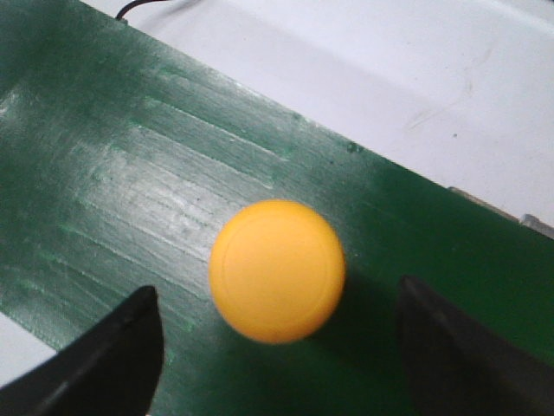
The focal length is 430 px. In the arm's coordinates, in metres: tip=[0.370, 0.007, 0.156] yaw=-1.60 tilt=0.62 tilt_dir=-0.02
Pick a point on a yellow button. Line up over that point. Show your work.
Yellow button: at (278, 259)
Spot straight below the gripper: (285, 315)
Error right in the picture ~ -0.001 m
Error up in the picture ~ 0.015 m
Picture right, in the arm's axes = (cos(yaw), sin(yaw)) = (cos(-1.60), sin(-1.60)) = (-0.029, -1.000)
Picture up, in the arm's axes = (-sin(yaw), cos(yaw)) = (1.000, -0.029)
Move = error right * picture right + error up * picture up = -0.001 * (-0.029, -1.000) + 0.015 * (1.000, -0.029) = (0.015, 0.001) m
Goal = tip + move = (0.370, 0.007) + (0.015, 0.001) = (0.385, 0.008) m
Length of the move = sqrt(0.015**2 + 0.001**2) = 0.015 m
Already lined up (within 0.02 m)? 0.015 < 0.02, so yes
